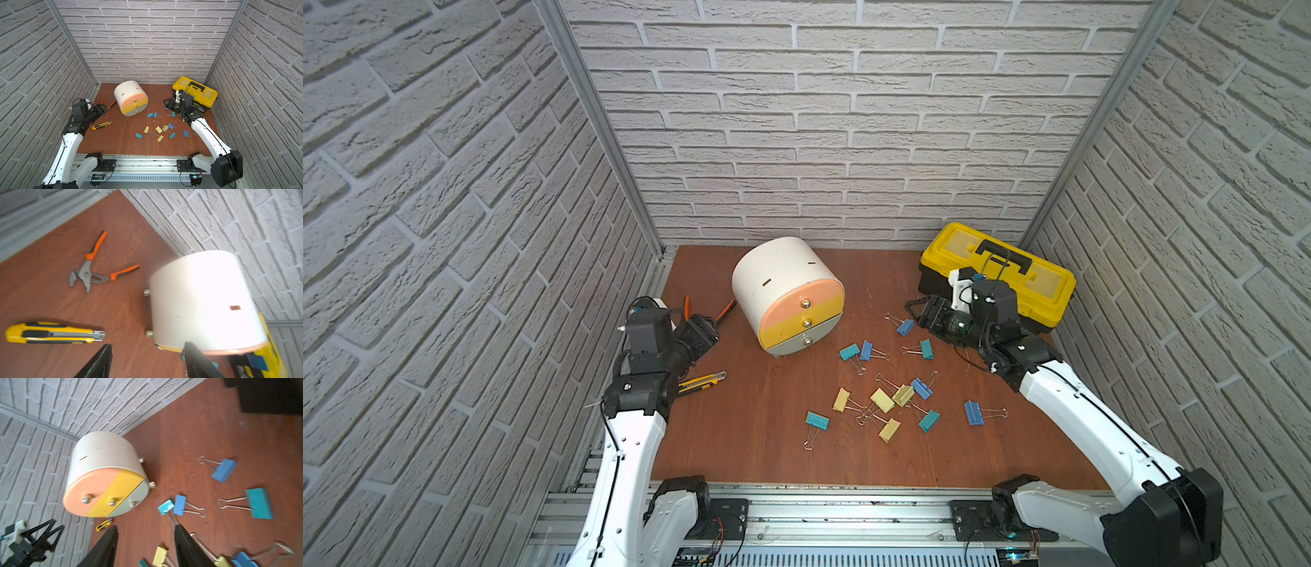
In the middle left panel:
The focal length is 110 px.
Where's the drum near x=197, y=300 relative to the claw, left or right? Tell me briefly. My answer: right.
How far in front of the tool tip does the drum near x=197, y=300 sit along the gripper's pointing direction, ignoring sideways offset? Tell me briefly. Roughly 9.8 centimeters.
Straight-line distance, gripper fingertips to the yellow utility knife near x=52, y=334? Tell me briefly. 22.0 centimeters from the fingertips.
